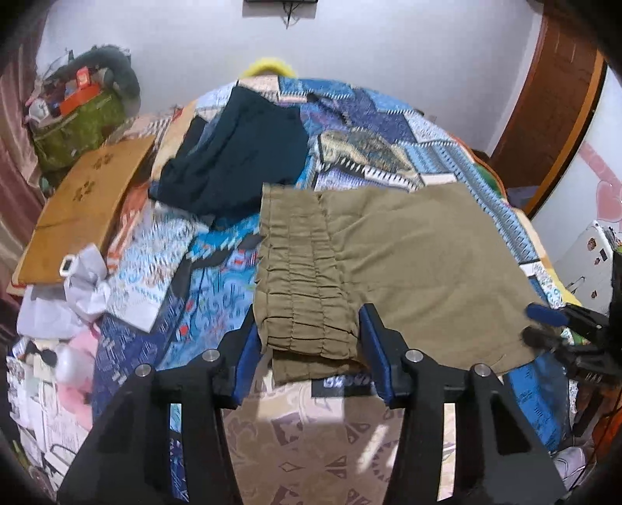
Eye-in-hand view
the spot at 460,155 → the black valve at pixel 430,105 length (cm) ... not in this picture
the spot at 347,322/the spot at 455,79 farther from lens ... spot at 455,79
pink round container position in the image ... pink round container not found
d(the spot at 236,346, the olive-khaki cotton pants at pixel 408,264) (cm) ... 12.8
